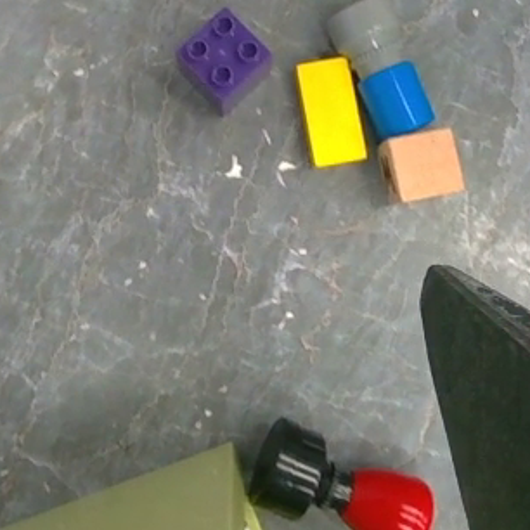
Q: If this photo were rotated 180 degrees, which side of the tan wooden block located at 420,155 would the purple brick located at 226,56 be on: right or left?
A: right
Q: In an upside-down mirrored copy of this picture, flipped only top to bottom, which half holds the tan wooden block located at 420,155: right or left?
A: right
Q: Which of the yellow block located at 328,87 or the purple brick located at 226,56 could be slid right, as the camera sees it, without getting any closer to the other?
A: the yellow block
